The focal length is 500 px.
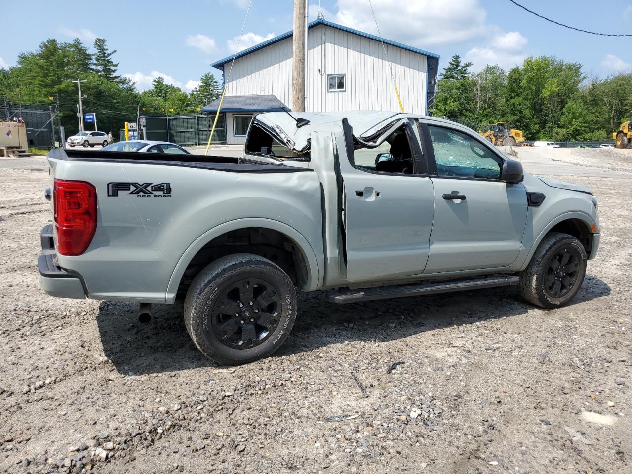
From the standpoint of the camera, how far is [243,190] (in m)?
3.58

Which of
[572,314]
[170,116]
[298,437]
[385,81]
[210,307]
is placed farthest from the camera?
[170,116]

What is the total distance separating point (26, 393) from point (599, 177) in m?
22.6

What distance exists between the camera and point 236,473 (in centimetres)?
259

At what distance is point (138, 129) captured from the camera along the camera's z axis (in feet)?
131

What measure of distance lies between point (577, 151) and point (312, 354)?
41.7 meters

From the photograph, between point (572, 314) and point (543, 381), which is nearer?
point (543, 381)

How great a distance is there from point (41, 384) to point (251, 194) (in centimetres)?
191

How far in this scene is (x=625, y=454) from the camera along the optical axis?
9.29 feet

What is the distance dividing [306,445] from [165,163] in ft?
6.53

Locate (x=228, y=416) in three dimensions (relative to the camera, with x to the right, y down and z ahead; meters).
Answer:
(-0.54, 1.11, 3.11)

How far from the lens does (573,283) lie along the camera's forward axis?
17.3 feet

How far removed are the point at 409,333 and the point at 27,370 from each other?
9.95 ft

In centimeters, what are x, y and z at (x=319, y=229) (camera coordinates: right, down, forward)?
(3, -6, 389)

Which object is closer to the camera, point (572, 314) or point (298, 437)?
point (298, 437)

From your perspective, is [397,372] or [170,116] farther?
[170,116]

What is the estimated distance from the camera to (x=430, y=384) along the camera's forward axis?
3557 mm

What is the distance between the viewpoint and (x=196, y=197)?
11.2 feet

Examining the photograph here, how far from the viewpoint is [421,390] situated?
11.4 feet

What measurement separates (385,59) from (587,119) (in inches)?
2423

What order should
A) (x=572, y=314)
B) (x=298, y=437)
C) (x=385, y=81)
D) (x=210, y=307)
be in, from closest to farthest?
(x=298, y=437) < (x=210, y=307) < (x=572, y=314) < (x=385, y=81)

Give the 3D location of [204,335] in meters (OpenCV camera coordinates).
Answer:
(-0.78, 0.69, 3.51)

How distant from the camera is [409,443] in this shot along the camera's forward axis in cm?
287
